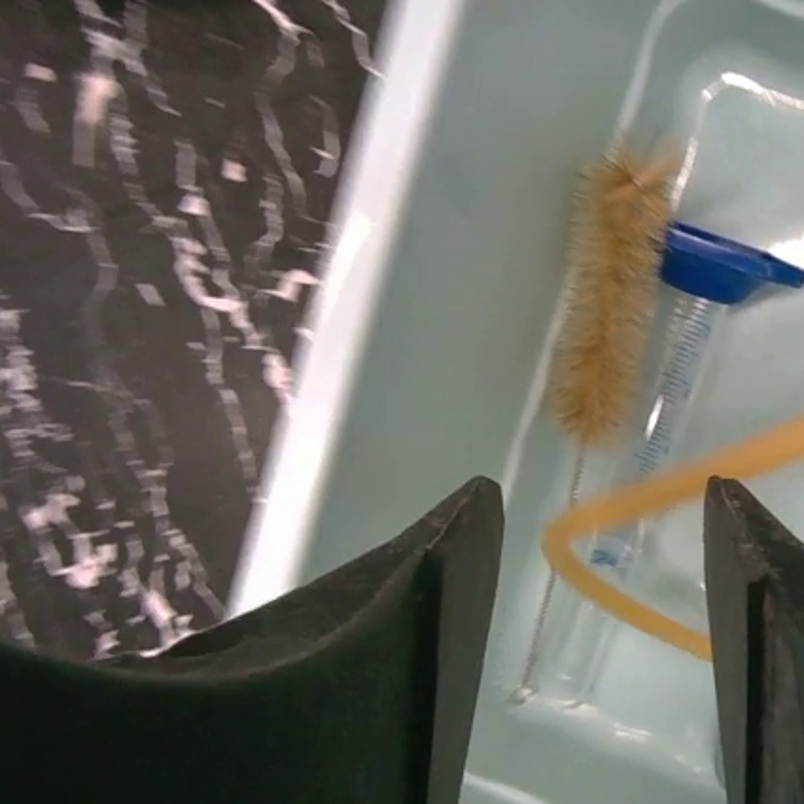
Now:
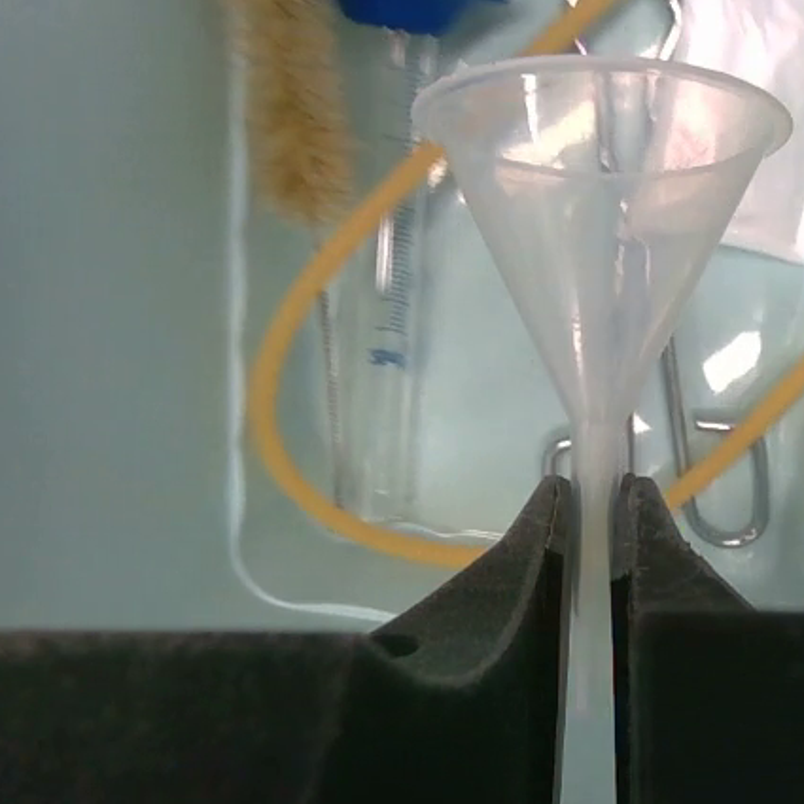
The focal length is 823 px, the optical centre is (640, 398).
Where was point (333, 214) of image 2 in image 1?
[604, 442]
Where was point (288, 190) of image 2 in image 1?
[574, 413]
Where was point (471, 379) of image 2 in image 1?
[677, 595]
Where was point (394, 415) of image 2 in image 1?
[598, 611]
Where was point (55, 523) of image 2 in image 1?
hidden
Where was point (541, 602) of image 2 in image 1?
on the gripper
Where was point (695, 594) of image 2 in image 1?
on the gripper
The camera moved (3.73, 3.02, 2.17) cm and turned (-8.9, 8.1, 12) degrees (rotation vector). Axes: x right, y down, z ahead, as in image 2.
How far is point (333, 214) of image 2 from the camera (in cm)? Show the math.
In image 1: (604, 442)
Lens distortion: small
Without the rotation = (604, 442) rotated by (8.9, -8.1, -12) degrees = (483, 333)
Shift in x = 483 - 333 = 150 px
Pixels from centre = 483 - 640 = -157 px
Depth = (focal length * move right - pixels from centre * move ahead) / shift = (823 * 3.73 - (-157) * 2.17) / 150 = (3069.79 - (-340.69)) / 150 = 3410.48 / 150 = 22.7 cm
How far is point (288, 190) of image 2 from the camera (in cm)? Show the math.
In image 1: (574, 413)
Lens distortion: small
Without the rotation = (574, 413) rotated by (8.9, -8.1, -12) degrees = (445, 310)
Shift in x = 445 - 288 = 157 px
Pixels from centre = 445 - 640 = -195 px
Depth = (focal length * move right - pixels from centre * move ahead) / shift = (823 * 3.73 - (-195) * 2.17) / 157 = (3069.79 - (-423.15)) / 157 = 3492.94 / 157 = 22.2 cm
